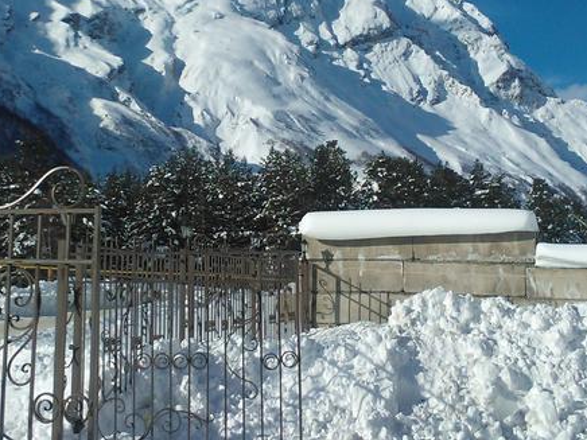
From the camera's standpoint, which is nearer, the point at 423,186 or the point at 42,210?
the point at 42,210

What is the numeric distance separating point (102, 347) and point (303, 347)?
276 centimetres

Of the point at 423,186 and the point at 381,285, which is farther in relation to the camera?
the point at 423,186

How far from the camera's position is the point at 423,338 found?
41.5ft

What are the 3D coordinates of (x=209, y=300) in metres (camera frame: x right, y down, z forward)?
(-1.15, 1.09, 13.49)

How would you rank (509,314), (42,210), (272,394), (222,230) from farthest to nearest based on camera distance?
1. (222,230)
2. (509,314)
3. (272,394)
4. (42,210)

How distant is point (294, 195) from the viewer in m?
46.4

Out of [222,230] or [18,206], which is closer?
[18,206]

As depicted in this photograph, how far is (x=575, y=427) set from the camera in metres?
11.1

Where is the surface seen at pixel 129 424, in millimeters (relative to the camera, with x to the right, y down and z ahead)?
(-1703, 2114, 10352)

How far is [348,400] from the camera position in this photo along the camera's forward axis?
1090cm

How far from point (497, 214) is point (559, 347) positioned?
3.61 metres

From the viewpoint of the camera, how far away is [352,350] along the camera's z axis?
1203cm

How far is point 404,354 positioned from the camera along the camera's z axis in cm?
1194

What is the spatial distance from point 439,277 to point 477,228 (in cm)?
100

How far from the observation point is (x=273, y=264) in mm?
16013

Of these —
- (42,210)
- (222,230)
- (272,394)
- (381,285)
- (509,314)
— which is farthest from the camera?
(222,230)

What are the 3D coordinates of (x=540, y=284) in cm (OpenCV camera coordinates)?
(363, 94, 1498)

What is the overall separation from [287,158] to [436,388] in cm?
4146

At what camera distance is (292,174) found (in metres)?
47.7

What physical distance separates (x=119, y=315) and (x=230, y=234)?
3695cm

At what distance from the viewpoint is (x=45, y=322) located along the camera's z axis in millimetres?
27713

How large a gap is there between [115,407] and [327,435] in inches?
88.2
